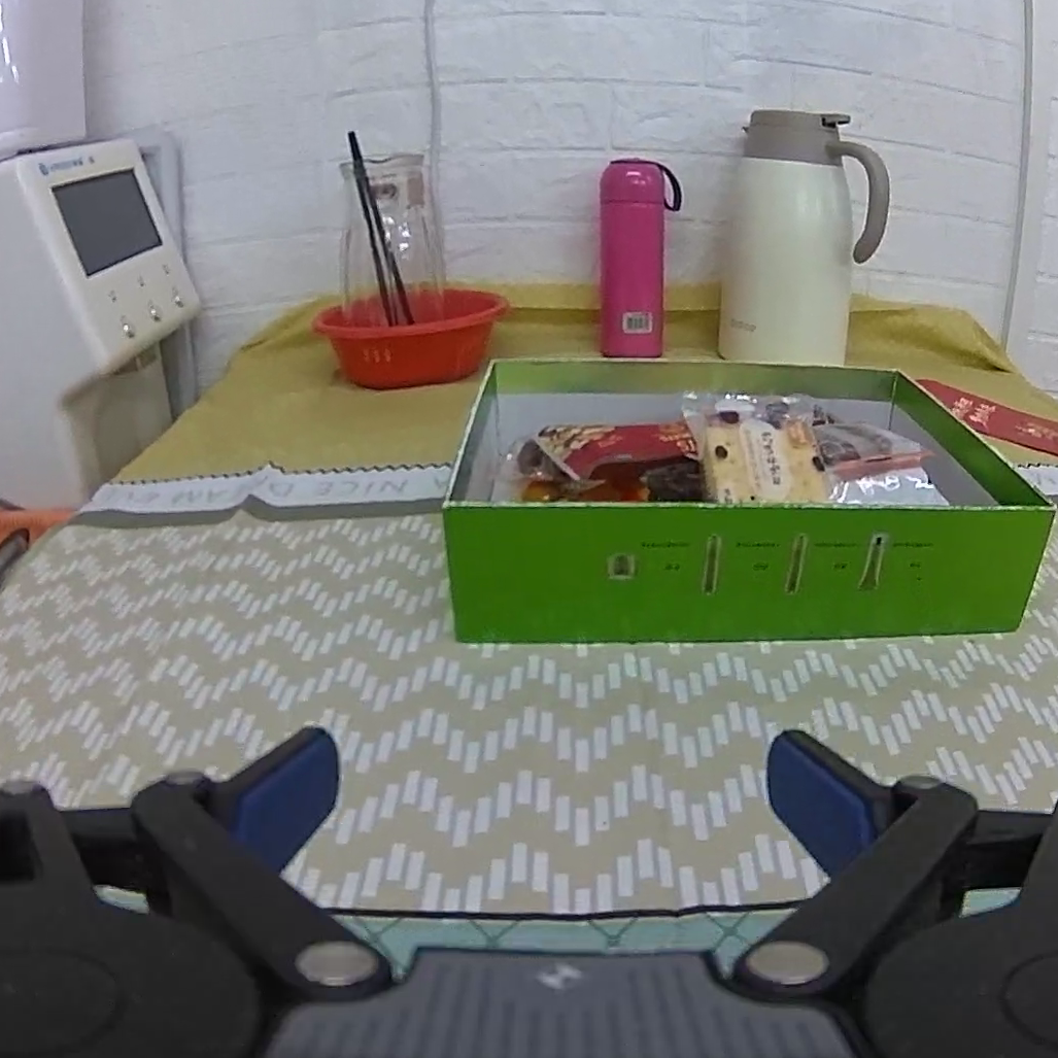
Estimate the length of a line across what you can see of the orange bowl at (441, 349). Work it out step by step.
True size ≈ 14.1 cm
Edge pixels: (335, 352), (491, 329)
Size in pixels = √((491 − 335)² + (352 − 329)²) = 158 px
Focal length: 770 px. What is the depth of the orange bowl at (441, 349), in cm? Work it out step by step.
Distance = focal length × true size ÷ size in pixels = 770 × 14.1 ÷ 158 = 68.7 cm
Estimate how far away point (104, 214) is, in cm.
58.5
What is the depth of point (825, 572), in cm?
31.8
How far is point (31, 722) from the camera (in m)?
0.282
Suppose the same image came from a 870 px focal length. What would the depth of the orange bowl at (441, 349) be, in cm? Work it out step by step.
Distance = focal length × true size ÷ size in pixels = 870 × 14.1 ÷ 158 = 77.6 cm
